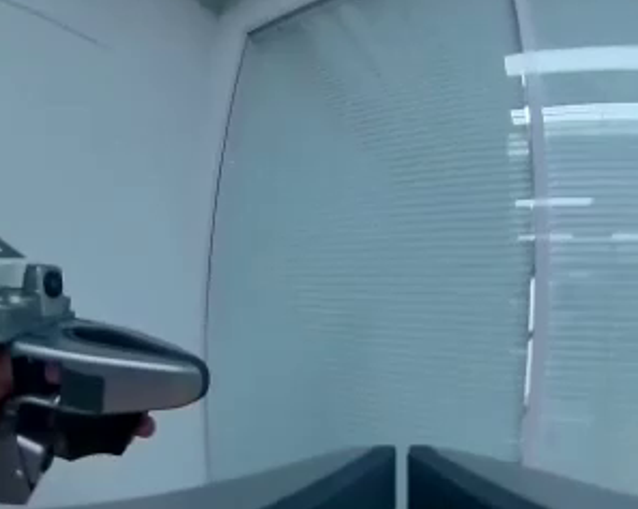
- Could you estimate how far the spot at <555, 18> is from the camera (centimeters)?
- about 63.7 cm
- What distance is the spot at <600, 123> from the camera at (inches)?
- about 21.8 in
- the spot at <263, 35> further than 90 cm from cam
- yep
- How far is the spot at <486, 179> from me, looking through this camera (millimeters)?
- about 703 mm
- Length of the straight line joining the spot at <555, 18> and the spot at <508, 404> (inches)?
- about 40.6 in
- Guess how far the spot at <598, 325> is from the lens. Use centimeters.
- about 51.0 cm
